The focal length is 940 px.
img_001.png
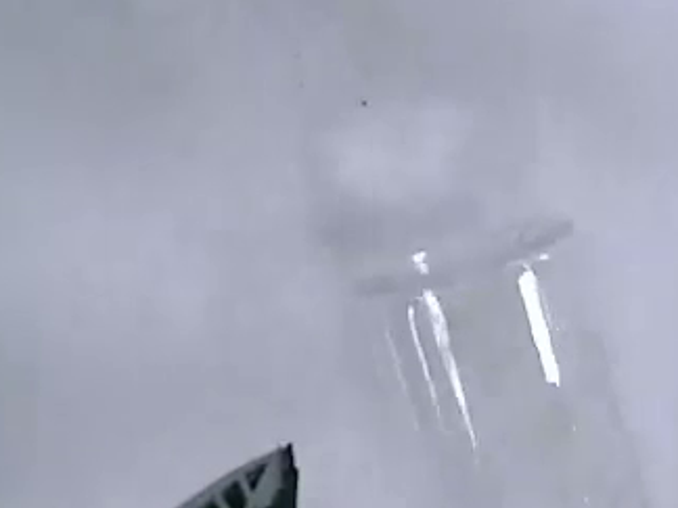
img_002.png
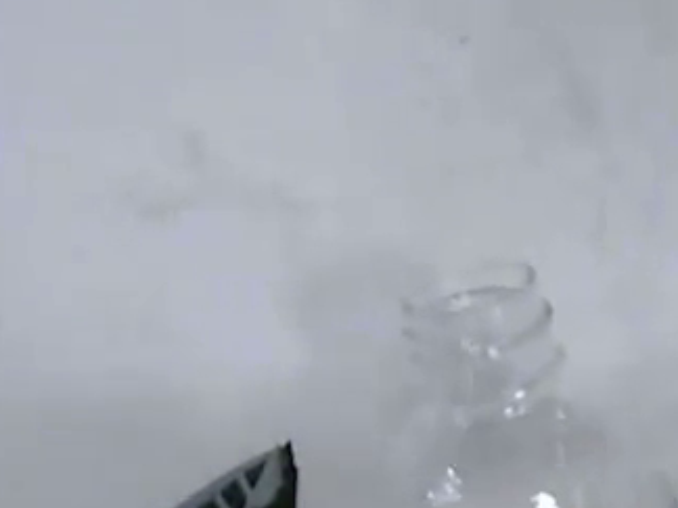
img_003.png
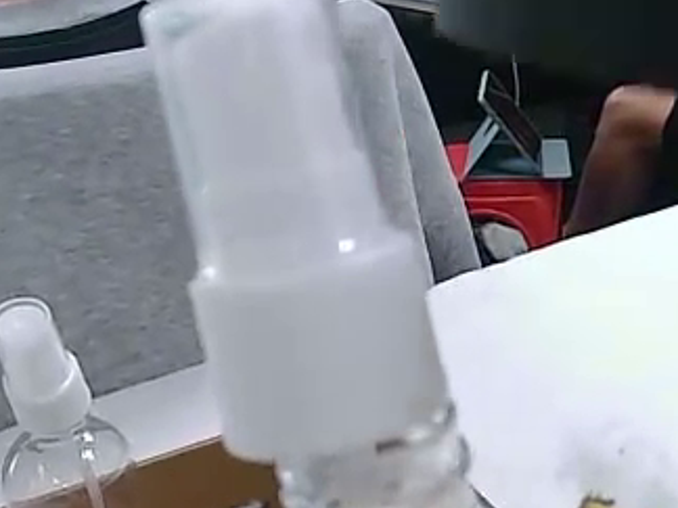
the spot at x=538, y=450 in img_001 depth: 0.183 m.
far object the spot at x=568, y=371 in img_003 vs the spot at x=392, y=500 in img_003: The spot at x=568, y=371 in img_003.
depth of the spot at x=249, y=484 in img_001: 0.119 m.
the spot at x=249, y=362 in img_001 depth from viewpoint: 0.182 m.
